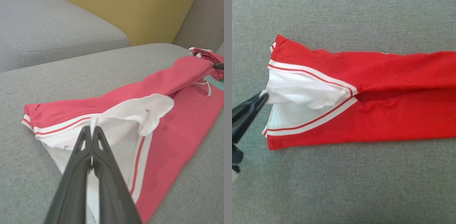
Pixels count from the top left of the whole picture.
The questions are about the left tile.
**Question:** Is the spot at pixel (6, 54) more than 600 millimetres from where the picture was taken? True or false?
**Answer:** false

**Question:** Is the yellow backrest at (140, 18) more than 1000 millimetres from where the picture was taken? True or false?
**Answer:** false

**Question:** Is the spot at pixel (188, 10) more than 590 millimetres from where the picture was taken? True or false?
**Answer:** true

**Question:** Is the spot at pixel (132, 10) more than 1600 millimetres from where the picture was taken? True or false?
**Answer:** false

